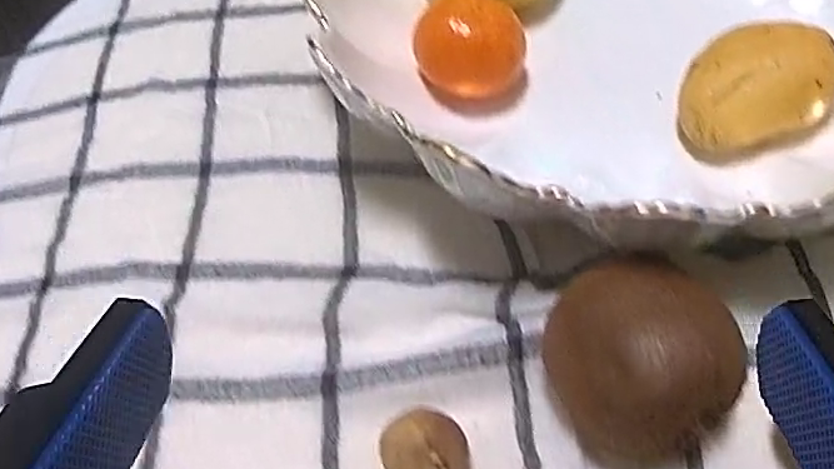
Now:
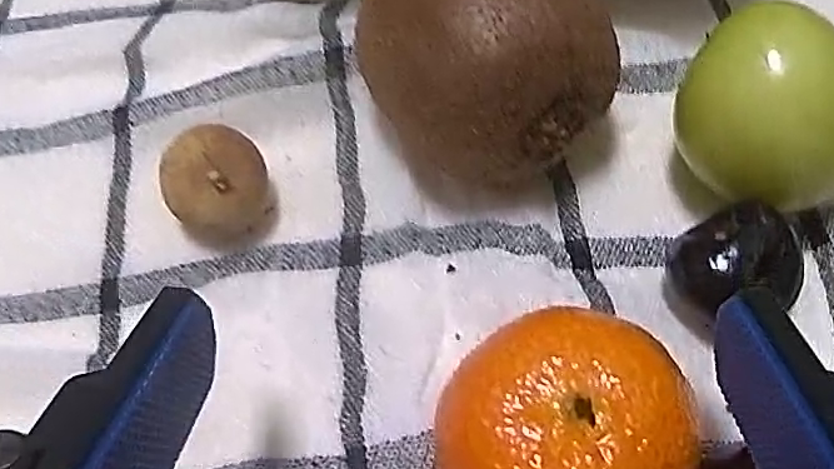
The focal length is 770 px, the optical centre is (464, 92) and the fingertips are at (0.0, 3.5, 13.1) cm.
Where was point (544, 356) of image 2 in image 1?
out of view
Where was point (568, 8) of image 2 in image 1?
[717, 343]
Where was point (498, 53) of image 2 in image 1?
[669, 388]
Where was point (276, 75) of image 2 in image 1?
[468, 360]
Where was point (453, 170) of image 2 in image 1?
[616, 452]
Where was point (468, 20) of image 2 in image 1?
[647, 362]
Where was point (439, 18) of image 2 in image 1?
[623, 357]
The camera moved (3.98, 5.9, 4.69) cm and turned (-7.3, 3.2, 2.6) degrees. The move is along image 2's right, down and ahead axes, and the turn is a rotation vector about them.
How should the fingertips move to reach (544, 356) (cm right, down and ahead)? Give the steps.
In image 1: out of view, so can't triangulate
Depth: about 12.1 cm
Right of the camera: about 1.3 cm
Down from the camera: about 4.3 cm
From the fingertips = (right, down, depth) - fingertips = (1.3, 4.3, 12.1) - (0.0, 3.5, 13.1) = (1.3, 0.8, -1.0) cm
If I closed now, would that point be between the fingertips? yes
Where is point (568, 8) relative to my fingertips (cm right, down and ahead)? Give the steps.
In image 1: (717, 343)
Lens distortion: too large to triangulate
Depth: about 16.3 cm
Right of the camera = (x - centre x) * depth / focal length = (568 - 464) * 16.3 / 770 = 2.2 cm
Down from the camera = (y - centre y) * depth / focal length = (8 - 92) * 16.3 / 770 = -1.8 cm
From the fingertips = (right, down, depth) - fingertips = (2.2, -1.8, 16.3) - (0.0, 3.5, 13.1) = (2.2, -5.3, 3.2) cm
If I closed now, would that point be between the fingertips? no
